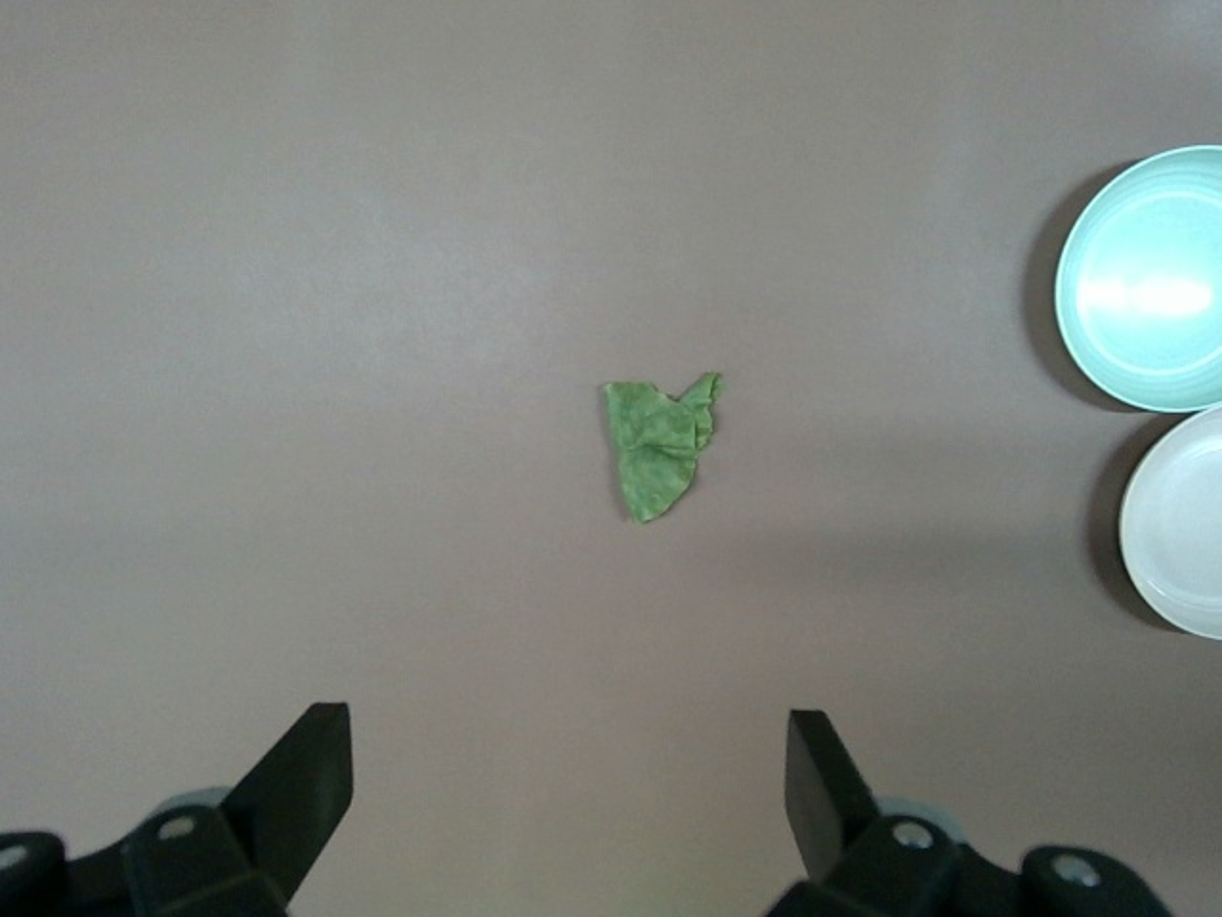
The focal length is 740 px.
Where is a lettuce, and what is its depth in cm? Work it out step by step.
Position in the image: (663, 446)
Opposite edges: (661, 393), (672, 505)
Apparent size = √((672 - 661)² + (505 - 393)²) = 113 px
Actual size ≈ 9.3 cm
Distance from the camera = focal length · actual size / apparent size = 740 · 9.3 / 113 = 60.9 cm
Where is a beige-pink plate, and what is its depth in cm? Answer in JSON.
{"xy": [1184, 526], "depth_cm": 60.2}
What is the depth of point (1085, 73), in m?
0.565
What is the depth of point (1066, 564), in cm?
62.0
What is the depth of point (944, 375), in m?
0.603
